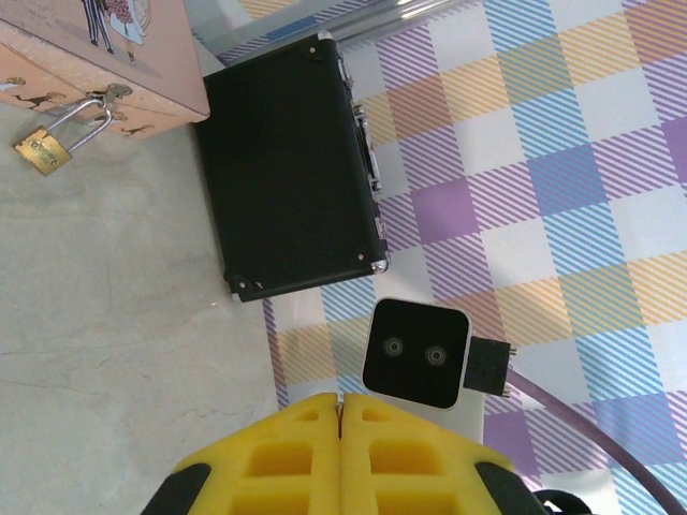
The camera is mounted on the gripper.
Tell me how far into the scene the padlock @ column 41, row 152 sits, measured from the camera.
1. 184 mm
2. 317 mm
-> 2
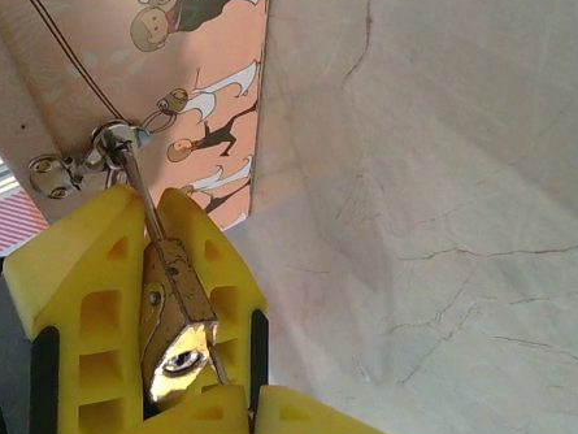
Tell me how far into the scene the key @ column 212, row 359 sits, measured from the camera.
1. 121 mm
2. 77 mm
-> 1
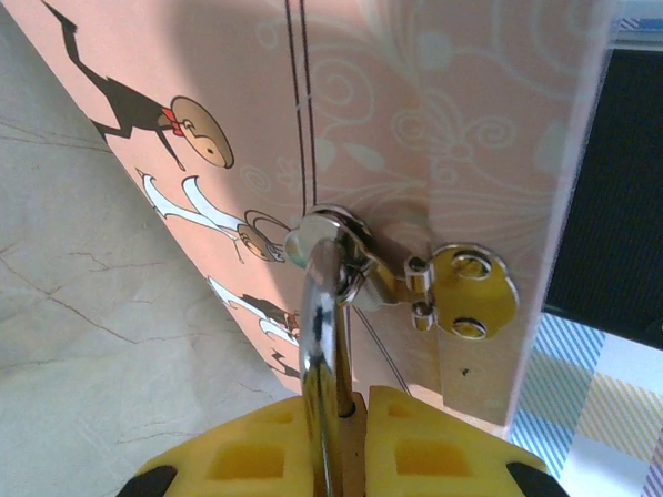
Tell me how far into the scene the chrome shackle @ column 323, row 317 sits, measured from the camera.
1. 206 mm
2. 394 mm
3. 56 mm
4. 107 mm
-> 3
